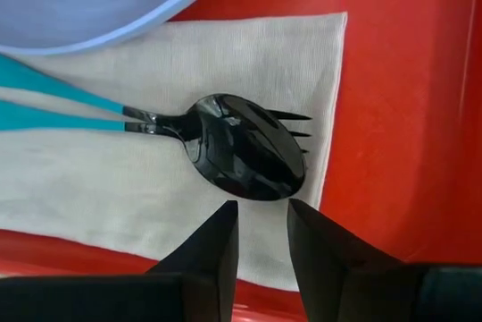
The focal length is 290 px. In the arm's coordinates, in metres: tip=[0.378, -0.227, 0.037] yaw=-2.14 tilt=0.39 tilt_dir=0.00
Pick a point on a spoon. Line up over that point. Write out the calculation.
Spoon: at (246, 156)
Spot straight below the gripper: (266, 202)
Error right in the image ≈ -0.008 m
Error up in the image ≈ 0.020 m
Image right, in the arm's axes = (cos(yaw), sin(yaw)) = (cos(-2.14), sin(-2.14)) = (-0.539, -0.842)
Image up, in the arm's axes = (-sin(yaw), cos(yaw)) = (0.842, -0.539)
Move = error right * image right + error up * image up = -0.008 * (-0.539, -0.842) + 0.020 * (0.842, -0.539) = (0.021, -0.004) m
Goal = tip + move = (0.378, -0.227) + (0.021, -0.004) = (0.399, -0.231) m
Length of the move = sqrt(0.021^2 + (-0.004)^2) = 0.021 m
Lined up before the move (within 0.02 m)? 0.021 >= 0.02, so no
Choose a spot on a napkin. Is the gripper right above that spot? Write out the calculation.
Napkin: at (122, 189)
Spot straight below the gripper: (266, 202)
Error right in the image ≈ -0.076 m
Error up in the image ≈ 0.002 m
Image right, in the arm's axes = (cos(yaw), sin(yaw)) = (cos(-2.14), sin(-2.14)) = (-0.539, -0.842)
Image up, in the arm's axes = (-sin(yaw), cos(yaw)) = (0.842, -0.539)
Move = error right * image right + error up * image up = -0.076 * (-0.539, -0.842) + 0.002 * (0.842, -0.539) = (0.043, 0.063) m
Goal = tip + move = (0.378, -0.227) + (0.043, 0.063) = (0.421, -0.164) m
Length of the move = sqrt(0.043^2 + 0.063^2) = 0.076 m
Lined up (within 0.02 m)? 0.076 >= 0.02, so no
